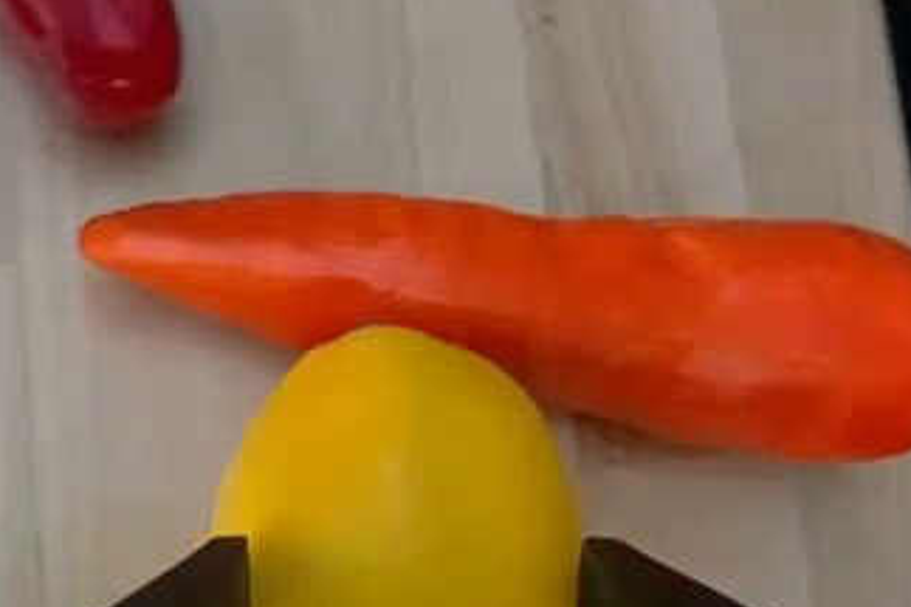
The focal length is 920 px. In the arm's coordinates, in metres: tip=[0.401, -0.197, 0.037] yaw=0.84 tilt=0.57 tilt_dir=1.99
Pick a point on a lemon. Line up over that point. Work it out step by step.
Lemon: pixel (396, 577)
Going straight down, the gripper lands at: (425, 574)
Gap right in the image: about -0.003 m
Gap up in the image: about 0.000 m
Image right, in the arm's axes = (cos(yaw), sin(yaw)) = (cos(0.84), sin(0.84)) = (0.667, 0.745)
Image up, in the arm's axes = (-sin(yaw), cos(yaw)) = (-0.745, 0.667)
Move = gap right * image right + gap up * image up = -0.003 * (0.667, 0.745) + 0.000 * (-0.745, 0.667) = (-0.002, -0.002) m
New position = tip + move = (0.401, -0.197) + (-0.002, -0.002) = (0.399, -0.199) m
Distance to move = sqrt((-0.002)^2 + (-0.002)^2) = 0.003 m
Already lined up (within 0.02 m)? 0.003 < 0.02, so yes
